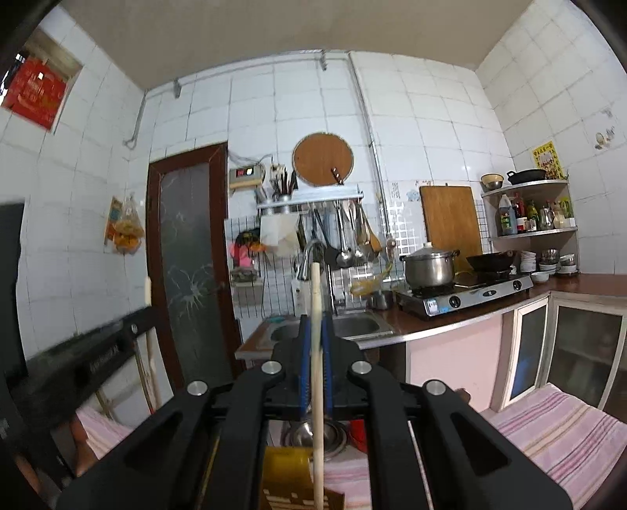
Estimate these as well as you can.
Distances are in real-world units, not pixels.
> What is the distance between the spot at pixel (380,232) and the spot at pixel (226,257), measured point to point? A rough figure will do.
0.9m
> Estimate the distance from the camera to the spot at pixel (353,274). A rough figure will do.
1.3m
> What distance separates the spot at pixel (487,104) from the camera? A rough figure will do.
1.5m
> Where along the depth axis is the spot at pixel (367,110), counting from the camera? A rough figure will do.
1.4m
